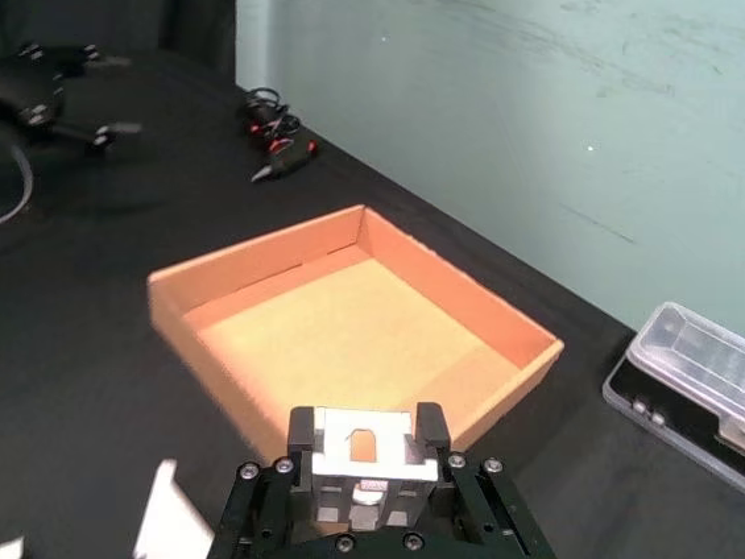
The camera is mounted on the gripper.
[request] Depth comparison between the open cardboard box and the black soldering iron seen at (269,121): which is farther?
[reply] the black soldering iron
